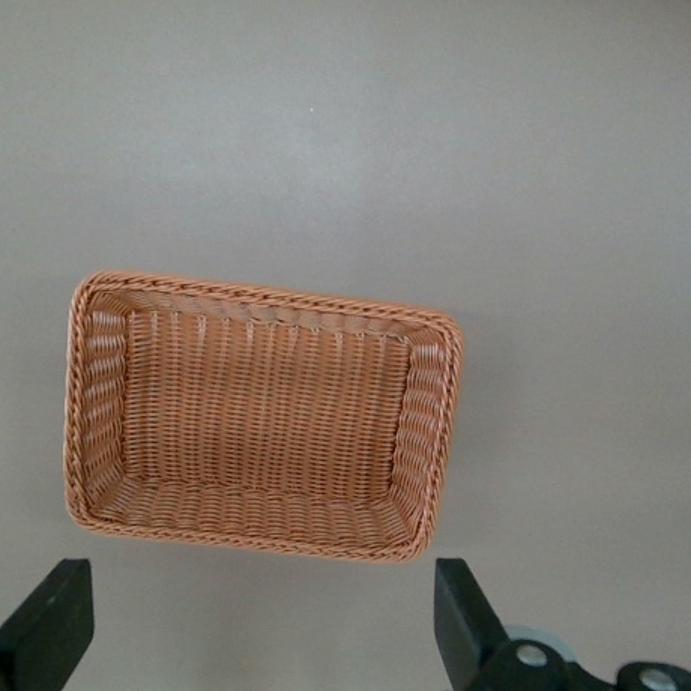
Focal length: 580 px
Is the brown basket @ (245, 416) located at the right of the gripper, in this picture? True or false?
False
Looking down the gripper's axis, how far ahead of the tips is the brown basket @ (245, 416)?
The brown basket @ (245, 416) is 41.0 centimeters ahead.
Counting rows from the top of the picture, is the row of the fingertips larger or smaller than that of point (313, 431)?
The row number is larger for the fingertips.
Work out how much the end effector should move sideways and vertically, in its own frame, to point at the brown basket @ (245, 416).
The gripper should go 4.6 centimeters left and 3.8 centimeters down.
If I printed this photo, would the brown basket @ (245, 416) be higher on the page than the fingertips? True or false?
True.
